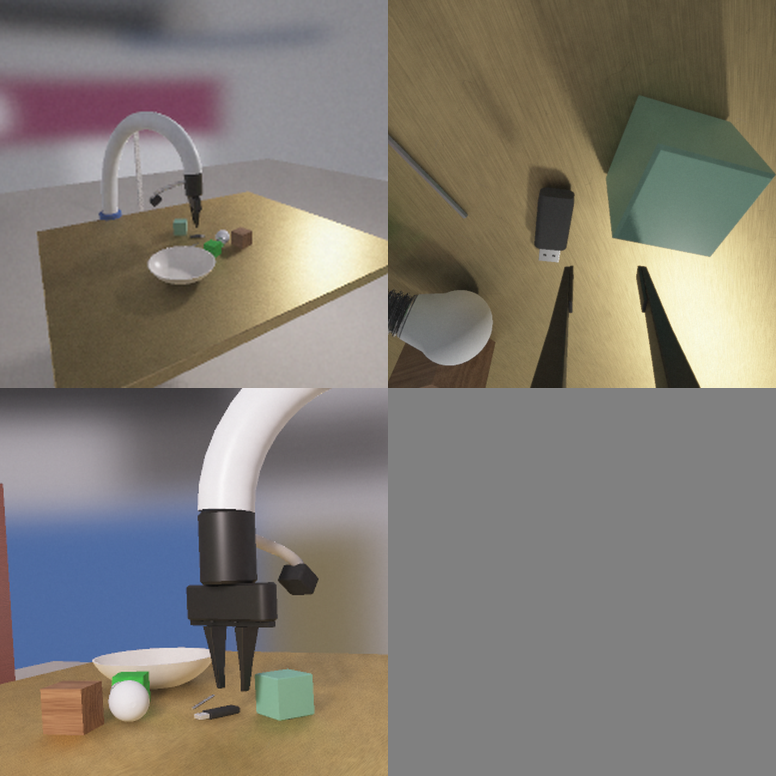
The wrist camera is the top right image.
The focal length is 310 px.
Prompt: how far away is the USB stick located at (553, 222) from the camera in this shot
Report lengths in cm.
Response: That's 16.5 centimeters.

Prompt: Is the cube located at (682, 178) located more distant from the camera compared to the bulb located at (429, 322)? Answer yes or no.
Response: No.

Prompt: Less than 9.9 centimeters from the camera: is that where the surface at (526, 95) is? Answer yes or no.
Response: No.

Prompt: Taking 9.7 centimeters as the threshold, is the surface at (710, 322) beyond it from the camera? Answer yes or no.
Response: Yes.

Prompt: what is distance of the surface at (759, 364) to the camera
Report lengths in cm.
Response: Depth: 28.7 centimeters.

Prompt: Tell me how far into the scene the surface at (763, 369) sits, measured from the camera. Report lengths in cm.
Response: 29.4 centimeters, roughly.

